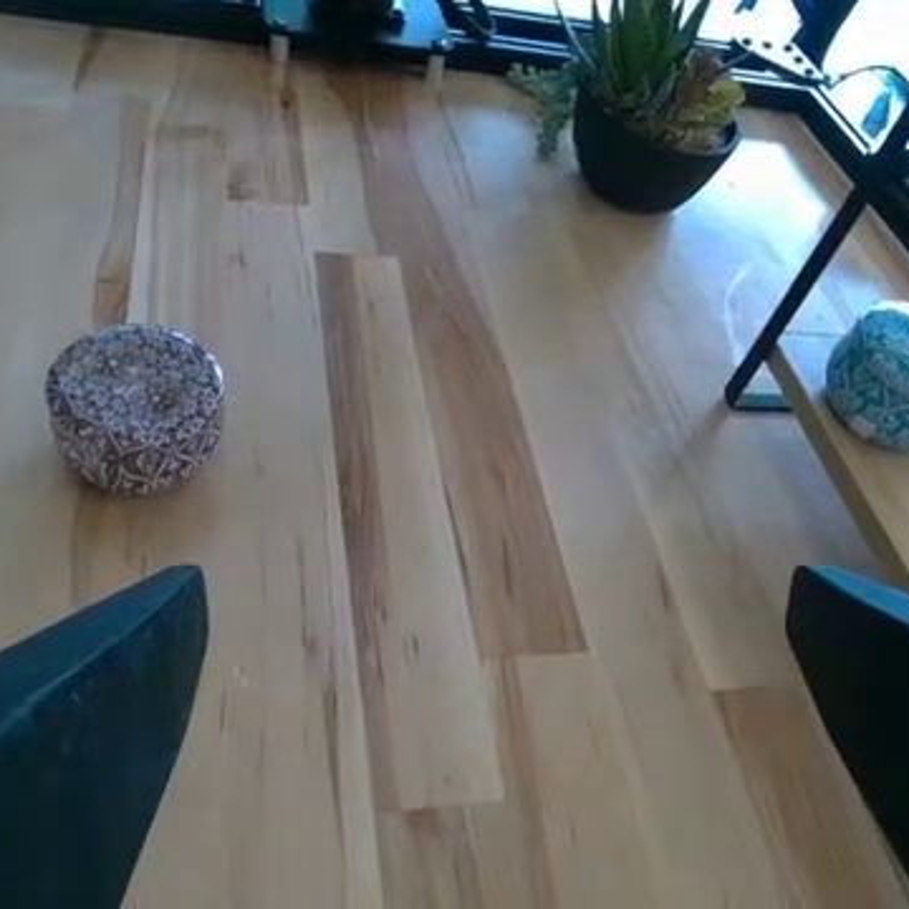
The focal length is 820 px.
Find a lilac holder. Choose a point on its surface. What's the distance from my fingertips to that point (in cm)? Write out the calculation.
Where the fingertips would meet: at (518, 596), depth ~ 10.9 cm
Lilac holder: at (140, 402), depth ~ 29.2 cm
Ahead = object depth - fingertip depth = 29.2 - 10.9 = 18.3 cm
Right of the fingertips ~ -11.7 cm
Down from the fingertips ~ -3.8 cm
Total distance = sqrt(ahead**2 + right**2 + down**2) = sqrt(18.3**2 + (-11.7)**2 + (-3.8)**2) = 22.1 cm
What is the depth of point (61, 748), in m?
0.072
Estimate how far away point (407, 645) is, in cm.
29.8
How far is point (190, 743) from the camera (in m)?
0.261
